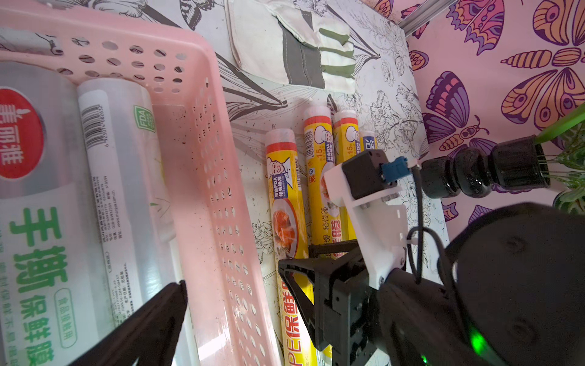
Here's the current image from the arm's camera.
Measured from the fingertips, the yellow roll at (286, 206) is 14.3 centimeters away.
The straight-line distance between the gripper tips and the pink basket at (202, 132) is 15.8 centimeters.
